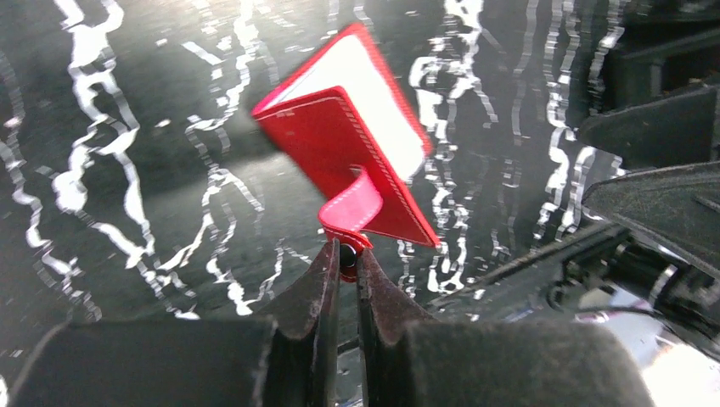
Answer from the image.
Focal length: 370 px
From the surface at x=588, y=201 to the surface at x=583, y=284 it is 35.3 centimetres.
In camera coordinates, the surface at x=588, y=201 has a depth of 15.6 centimetres.
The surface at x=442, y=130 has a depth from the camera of 27.2 centimetres.
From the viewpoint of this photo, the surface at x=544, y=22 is 27.7 centimetres away.
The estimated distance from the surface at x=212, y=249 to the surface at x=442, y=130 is 18.1 centimetres.
